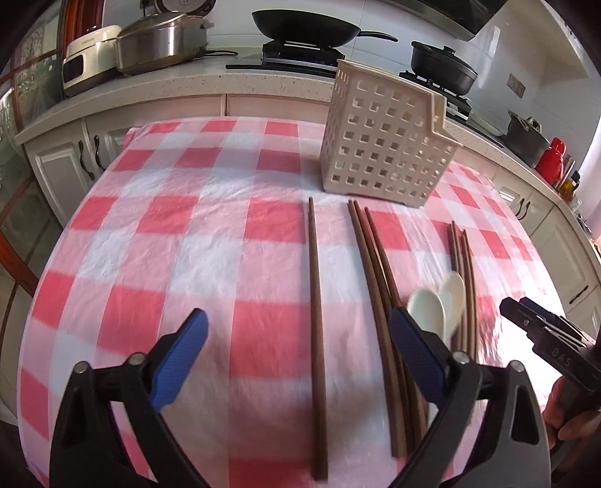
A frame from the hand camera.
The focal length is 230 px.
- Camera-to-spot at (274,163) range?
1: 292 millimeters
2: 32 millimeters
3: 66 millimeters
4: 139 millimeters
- 1
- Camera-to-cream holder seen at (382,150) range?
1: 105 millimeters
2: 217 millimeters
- 2
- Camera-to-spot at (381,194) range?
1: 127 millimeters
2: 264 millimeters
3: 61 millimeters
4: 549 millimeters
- 2
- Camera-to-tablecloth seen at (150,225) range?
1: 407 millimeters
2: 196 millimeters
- 2
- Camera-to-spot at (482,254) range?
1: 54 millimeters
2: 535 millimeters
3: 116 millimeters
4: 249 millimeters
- 4
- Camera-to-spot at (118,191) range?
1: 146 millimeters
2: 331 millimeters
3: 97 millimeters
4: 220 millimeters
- 4
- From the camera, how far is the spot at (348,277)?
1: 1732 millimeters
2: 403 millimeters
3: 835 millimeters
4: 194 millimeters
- 4
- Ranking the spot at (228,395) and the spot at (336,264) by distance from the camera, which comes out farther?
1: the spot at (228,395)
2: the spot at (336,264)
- 2
